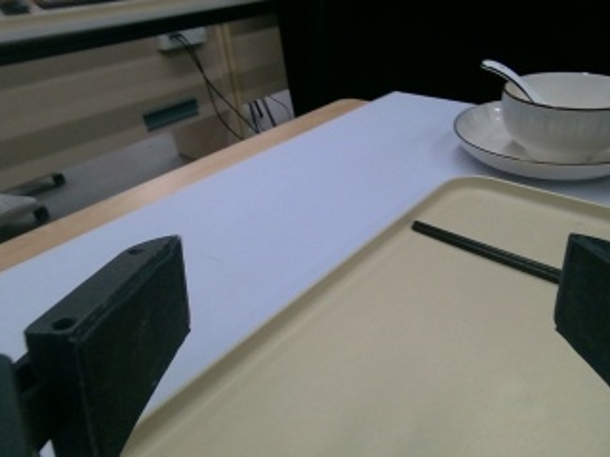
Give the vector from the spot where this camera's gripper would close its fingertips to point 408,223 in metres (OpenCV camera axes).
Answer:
(0.067, -0.011, 0.211)

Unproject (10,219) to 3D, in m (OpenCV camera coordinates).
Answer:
(-1.024, -0.030, 1.487)

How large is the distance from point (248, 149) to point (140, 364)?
482mm

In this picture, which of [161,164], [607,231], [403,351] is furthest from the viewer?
[161,164]

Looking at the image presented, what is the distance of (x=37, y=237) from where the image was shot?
41.0cm

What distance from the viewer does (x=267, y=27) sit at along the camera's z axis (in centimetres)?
153.3

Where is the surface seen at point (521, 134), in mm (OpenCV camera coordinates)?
(195, -85, 362)

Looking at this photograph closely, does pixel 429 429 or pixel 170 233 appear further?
pixel 170 233

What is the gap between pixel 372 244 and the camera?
0.30m

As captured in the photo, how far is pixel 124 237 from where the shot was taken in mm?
366

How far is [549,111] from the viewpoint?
0.33 m

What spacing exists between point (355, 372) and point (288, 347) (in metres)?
0.04

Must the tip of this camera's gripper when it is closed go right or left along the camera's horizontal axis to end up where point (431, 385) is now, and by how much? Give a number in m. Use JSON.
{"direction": "right", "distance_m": 0.049}

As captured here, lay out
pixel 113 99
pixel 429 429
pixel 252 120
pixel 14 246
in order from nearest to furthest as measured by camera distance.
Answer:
pixel 429 429
pixel 14 246
pixel 113 99
pixel 252 120

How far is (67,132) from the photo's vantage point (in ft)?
4.11

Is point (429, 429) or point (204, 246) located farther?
point (204, 246)

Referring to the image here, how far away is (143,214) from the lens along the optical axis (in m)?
0.40

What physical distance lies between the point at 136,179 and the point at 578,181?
1.82m

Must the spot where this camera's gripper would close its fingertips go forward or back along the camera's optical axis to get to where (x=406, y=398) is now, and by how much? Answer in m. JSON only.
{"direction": "forward", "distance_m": 0.089}

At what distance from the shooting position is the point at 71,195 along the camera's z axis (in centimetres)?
176.9

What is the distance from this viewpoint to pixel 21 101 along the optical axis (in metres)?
1.16

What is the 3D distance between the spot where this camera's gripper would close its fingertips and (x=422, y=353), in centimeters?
13.5

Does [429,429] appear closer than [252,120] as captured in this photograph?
Yes

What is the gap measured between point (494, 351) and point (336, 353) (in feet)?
0.28

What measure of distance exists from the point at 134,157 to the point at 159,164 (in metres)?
0.17

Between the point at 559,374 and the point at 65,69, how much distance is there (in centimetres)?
137.2

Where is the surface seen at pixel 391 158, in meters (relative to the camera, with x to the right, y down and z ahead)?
(0.093, -0.075, 0.440)
